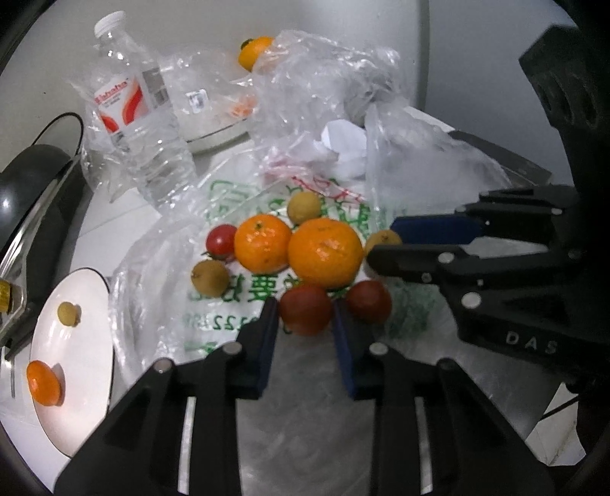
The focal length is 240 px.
Input: What's the range from the camera to the point at (421, 286)? Report lengths in centimeters. Tell me briefly.
Output: Estimated at 14.0 centimetres.
Input: If you measured straight from the point at (492, 276) to the point at (394, 241) with a ruler, what would you get? Report lengths in centimeters. Answer in a sentence.
Output: I get 7.1 centimetres.
Input: Please report the distance between the lens and the point at (137, 253). Report lengths in centimeters. Tell me briefly.
Output: Close to 12.1 centimetres.
Input: Depth estimate for the point at (492, 276), please. Report lengths in centimeters. Tell me briefly.
Output: 6.4 centimetres or so.
Input: How far is the point at (421, 286) to the point at (248, 195)? Report lengths in centimeters. Tell me briefly.
Output: Roughly 15.3 centimetres.
Input: Please compute the straight-line distance between the point at (451, 115) and the point at (429, 320). Report lengths in centimeters. Tell me briefly.
Output: Approximately 51.0 centimetres.
Input: Depth comparison between the point at (248, 195) and the point at (429, 320): which is farther? Answer in a sentence.
Output: The more distant is the point at (248, 195).
Input: What depth would a depth sensor at the camera report for the point at (394, 241)? Report lengths in centimeters. Tell me briefly.
Output: Estimated at 13.2 centimetres.
